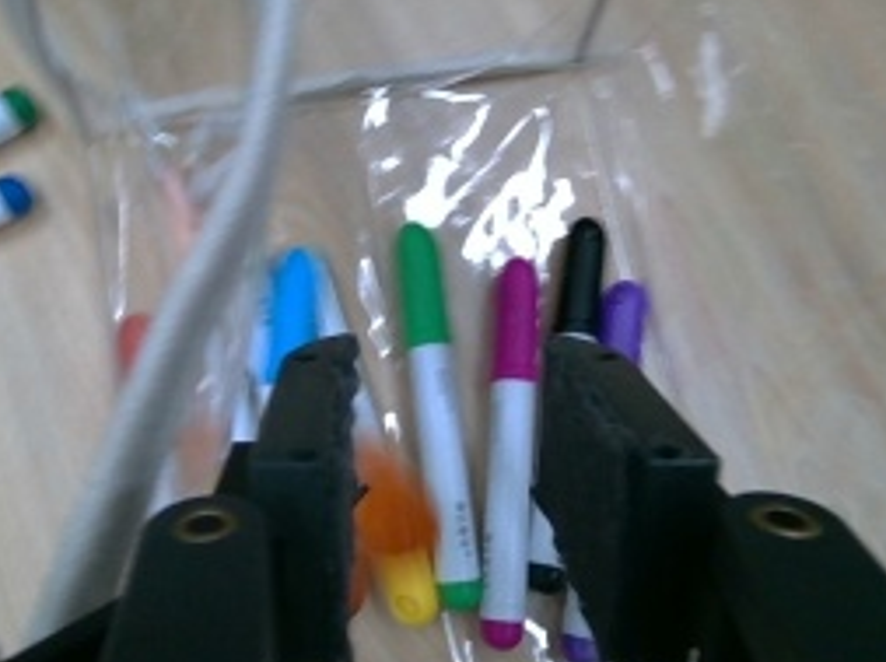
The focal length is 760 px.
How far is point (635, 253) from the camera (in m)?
0.296
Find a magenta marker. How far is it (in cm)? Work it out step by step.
Location: (516, 295)
Edge pixels: (502, 649), (519, 261)
Apparent size = √((519 − 502)² + (649 − 261)²) = 388 px
True size ≈ 13.2 cm
Distance = focal length × true size / apparent size = 760 × 13.2 / 388 = 25.9 cm
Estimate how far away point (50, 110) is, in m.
0.284
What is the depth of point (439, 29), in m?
0.308
